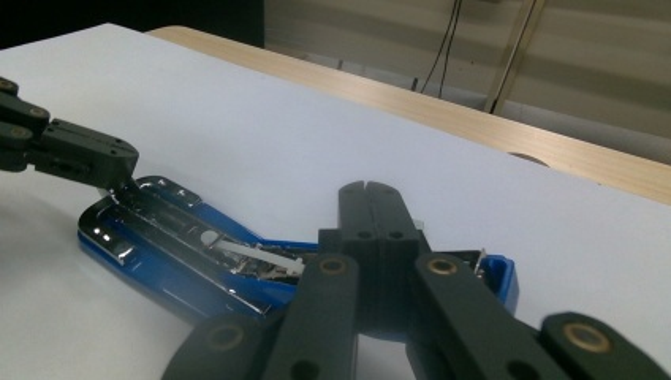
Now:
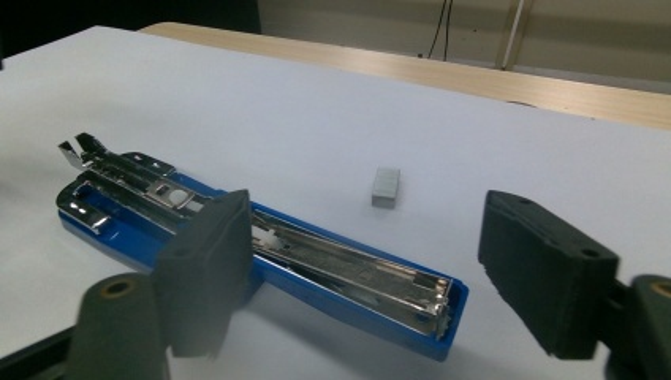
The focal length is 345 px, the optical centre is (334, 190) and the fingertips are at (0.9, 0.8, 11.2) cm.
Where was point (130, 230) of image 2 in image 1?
[155, 261]
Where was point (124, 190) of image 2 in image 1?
[156, 230]
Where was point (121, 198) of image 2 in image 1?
[152, 237]
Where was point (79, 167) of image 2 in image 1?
[107, 193]
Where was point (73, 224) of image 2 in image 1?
[94, 249]
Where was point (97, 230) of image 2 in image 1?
[122, 261]
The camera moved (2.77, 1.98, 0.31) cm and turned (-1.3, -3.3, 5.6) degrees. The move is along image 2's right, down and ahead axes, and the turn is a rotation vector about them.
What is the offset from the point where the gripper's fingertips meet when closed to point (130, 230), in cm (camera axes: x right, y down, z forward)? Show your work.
Match in image 1: (155, 261)
Lens distortion: small
Corrected for the turn = (155, 261) rotated by (1.3, 3.3, -5.6) degrees = (187, 267)
Shift in x = 187 − 130 = 57 px
Pixels from centre = 187 − 334 = -147 px
Depth = (focal length × move right − pixels from centre × move ahead) ÷ shift = (345 × 2.77 − (-147) × 0.31) ÷ 57 = (955.65 − (-45.57)) ÷ 57 = 1001.22 ÷ 57 = 17.6 cm
Right of the camera = (x − centre x) × depth ÷ focal length = (130 − 334) × 17.6 ÷ 345 = -10.4 cm
Down from the camera = (y − centre y) × depth ÷ focal length = (230 − 190) × 17.6 ÷ 345 = 2.0 cm
Offset = (right, down, depth) − fingertips = (-10.4, 2.0, 17.6) − (0.9, 0.8, 11.2) = (-11.3, 1.2, 6.4) cm
Between the fingers? no
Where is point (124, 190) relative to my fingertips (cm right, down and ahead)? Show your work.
Match in image 1: (156, 230)
Lens distortion: small
Corrected for the turn = (156, 230) rotated by (1.3, 3.3, -5.6) degrees = (185, 237)
Shift in x = 185 − 124 = 61 px
Pixels from centre = 185 − 334 = -149 px
Depth = (focal length × move right − pixels from centre × move ahead) ÷ shift = (345 × 2.77 − (-149) × 0.31) ÷ 61 = (955.65 − (-46.19)) ÷ 61 = 1001.84 ÷ 61 = 16.4 cm
Right of the camera = (x − centre x) × depth ÷ focal length = (124 − 334) × 16.4 ÷ 345 = -10.0 cm
Down from the camera = (y − centre y) × depth ÷ focal length = (190 − 190) × 16.4 ÷ 345 = 0.0 cm
Offset = (right, down, depth) − fingertips = (-10.0, 0.0, 16.4) − (0.9, 0.8, 11.2) = (-10.9, -0.8, 5.2) cm
Between the fingers? no
